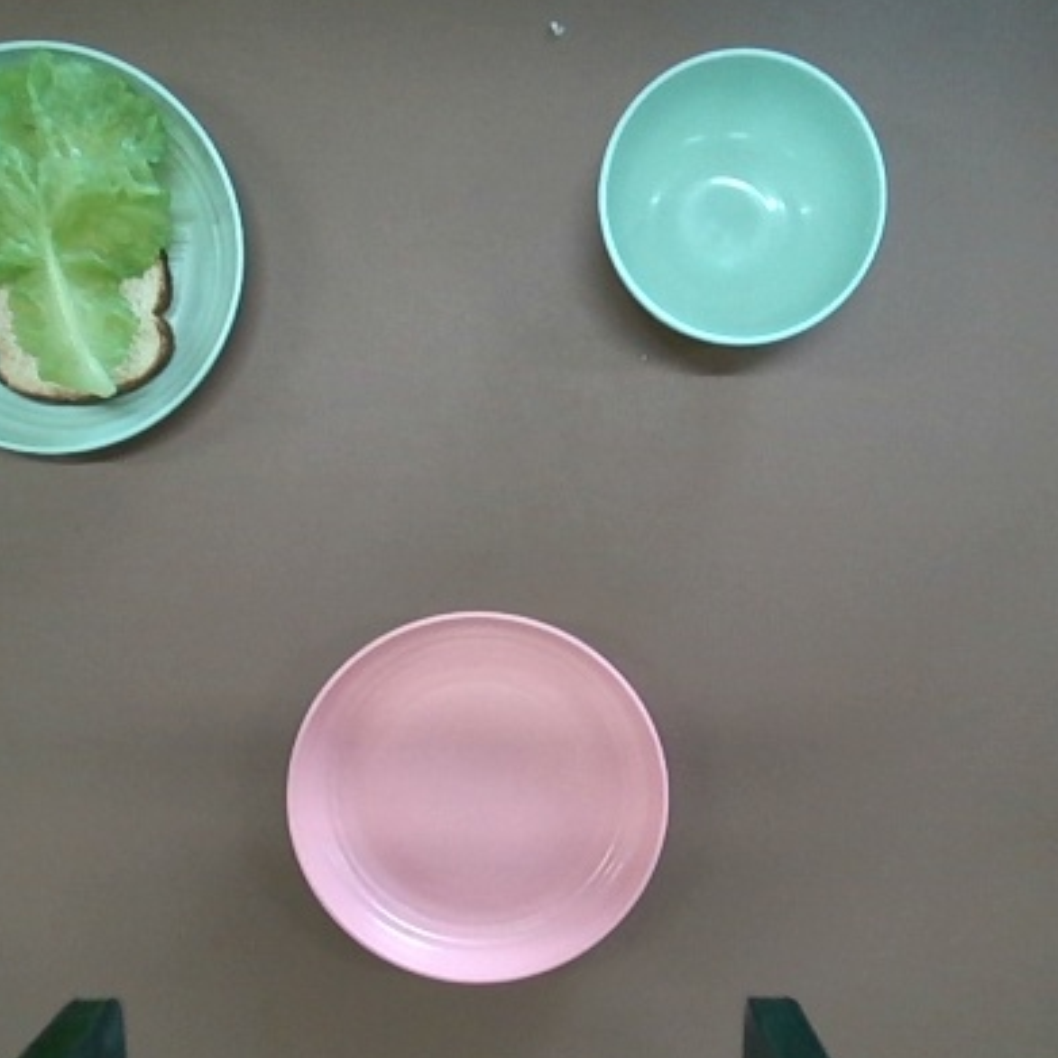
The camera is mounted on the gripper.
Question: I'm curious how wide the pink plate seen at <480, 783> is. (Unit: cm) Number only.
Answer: 19.7

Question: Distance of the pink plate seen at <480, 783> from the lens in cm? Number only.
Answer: 56.4

